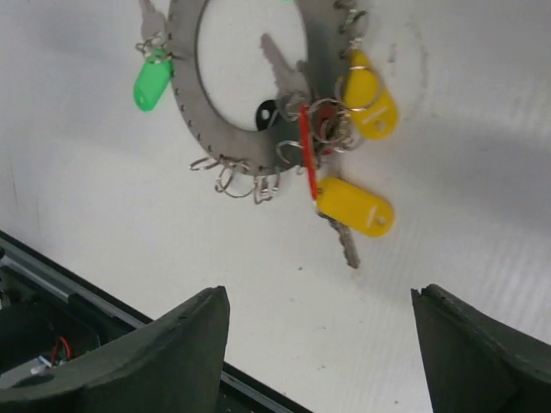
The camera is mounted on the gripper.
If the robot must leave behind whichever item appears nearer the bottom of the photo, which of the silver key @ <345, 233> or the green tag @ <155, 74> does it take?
the green tag
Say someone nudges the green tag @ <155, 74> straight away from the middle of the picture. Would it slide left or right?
left
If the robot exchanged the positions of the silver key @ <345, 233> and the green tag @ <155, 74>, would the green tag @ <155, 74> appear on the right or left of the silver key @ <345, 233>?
right
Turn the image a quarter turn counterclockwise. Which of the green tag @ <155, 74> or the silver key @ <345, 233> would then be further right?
the silver key
